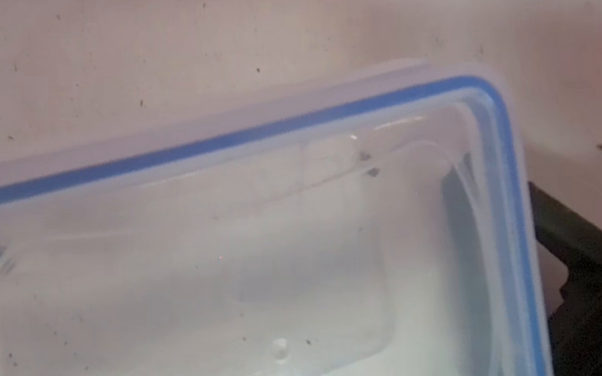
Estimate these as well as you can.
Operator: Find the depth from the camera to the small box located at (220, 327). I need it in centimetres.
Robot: It's roughly 15.4 centimetres from the lens.
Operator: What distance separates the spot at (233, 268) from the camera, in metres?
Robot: Close to 0.156 metres.
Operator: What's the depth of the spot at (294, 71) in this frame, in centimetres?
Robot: Roughly 16.4 centimetres from the viewpoint.
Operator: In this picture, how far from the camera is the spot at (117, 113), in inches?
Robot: Estimated at 5.5 inches.
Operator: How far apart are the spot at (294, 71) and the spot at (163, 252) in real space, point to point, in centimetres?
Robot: Around 6.5 centimetres.
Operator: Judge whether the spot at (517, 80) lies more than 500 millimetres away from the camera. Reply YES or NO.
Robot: NO
